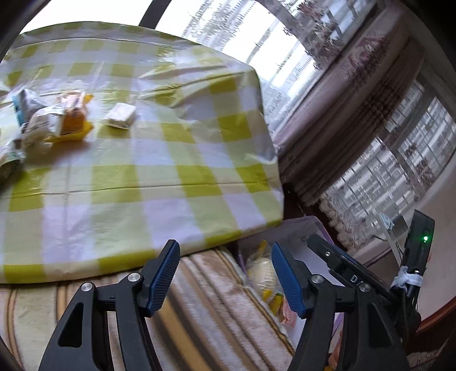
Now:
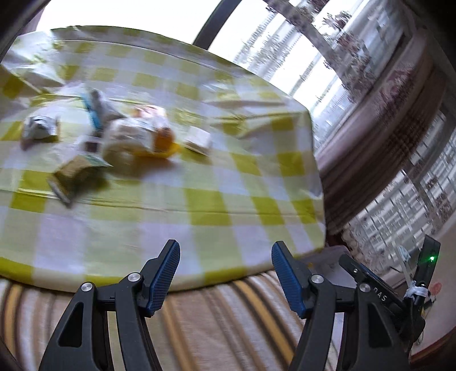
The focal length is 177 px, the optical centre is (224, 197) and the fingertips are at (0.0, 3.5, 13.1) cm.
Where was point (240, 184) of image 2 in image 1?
[163, 154]
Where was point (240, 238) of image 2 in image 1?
[151, 215]
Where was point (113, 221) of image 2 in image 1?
[22, 211]
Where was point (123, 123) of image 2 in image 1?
[37, 114]
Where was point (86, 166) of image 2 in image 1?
[4, 163]
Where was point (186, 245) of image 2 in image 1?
[83, 228]
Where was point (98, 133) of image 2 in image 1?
[23, 130]
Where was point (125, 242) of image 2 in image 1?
[29, 230]
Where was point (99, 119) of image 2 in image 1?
[24, 116]
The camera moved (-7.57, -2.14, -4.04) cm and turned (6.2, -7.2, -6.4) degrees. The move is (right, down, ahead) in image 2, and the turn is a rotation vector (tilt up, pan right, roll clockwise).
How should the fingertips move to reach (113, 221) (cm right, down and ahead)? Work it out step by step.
Same point in image 1: (22, 211)
Lens distortion: too large to triangulate
Depth by eye ≈ 14.6 cm
Right of the camera ≈ -10.8 cm
Down from the camera ≈ 2.3 cm
Offset = (right, down, depth) - fingertips = (-10.8, 2.3, 14.6) - (0.0, 3.5, 13.1) = (-10.8, -1.2, 1.5) cm
Would the fingertips close on that exact spot? no
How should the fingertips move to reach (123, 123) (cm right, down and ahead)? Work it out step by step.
Same point in image 1: (37, 114)
Lens distortion: too large to triangulate
Depth by eye ≈ 18.1 cm
Right of the camera ≈ -12.8 cm
Down from the camera ≈ -9.3 cm
Offset = (right, down, depth) - fingertips = (-12.8, -9.3, 18.1) - (0.0, 3.5, 13.1) = (-12.8, -12.8, 5.0) cm
Would the fingertips close on that exact spot? no
